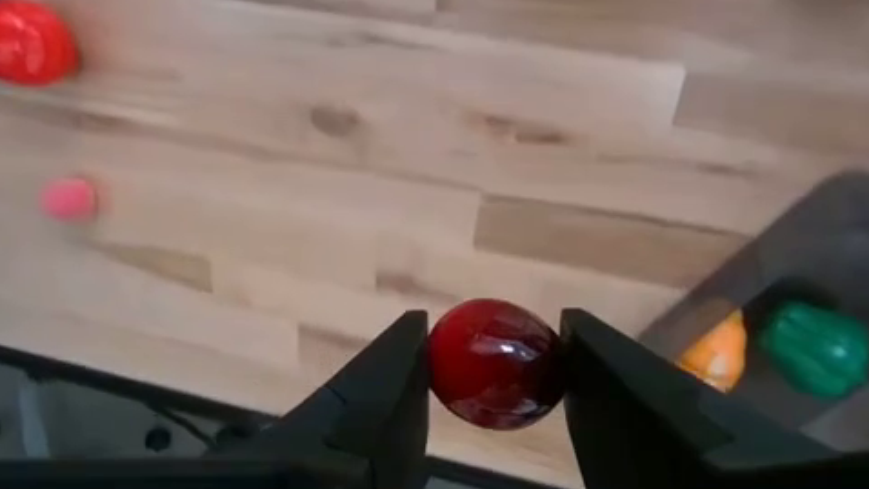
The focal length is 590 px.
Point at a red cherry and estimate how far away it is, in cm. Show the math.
Pixel: (497, 349)
Edge pixels: (497, 300), (497, 428)
Span in pixels = 428 - 300 = 128 px
Real span ≈ 2.1 cm
Distance from the camera = focal length × real span / span in pixels = 590 × 2.1 / 128 = 9.7 cm
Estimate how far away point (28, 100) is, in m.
0.415
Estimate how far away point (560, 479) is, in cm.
44.5
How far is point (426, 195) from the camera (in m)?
0.382
